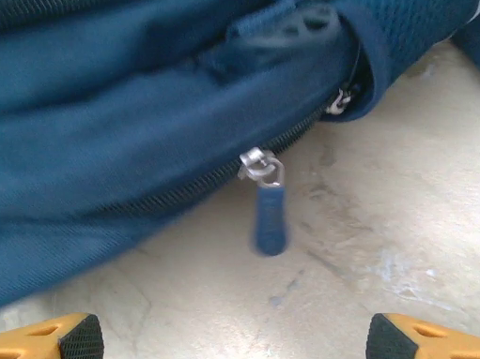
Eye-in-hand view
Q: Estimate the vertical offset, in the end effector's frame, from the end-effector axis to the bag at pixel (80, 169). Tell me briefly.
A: It's 2.3 cm up in the gripper's frame.
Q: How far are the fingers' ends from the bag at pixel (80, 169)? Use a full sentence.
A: The bag at pixel (80, 169) sits 7.8 cm from the gripper's fingertips.
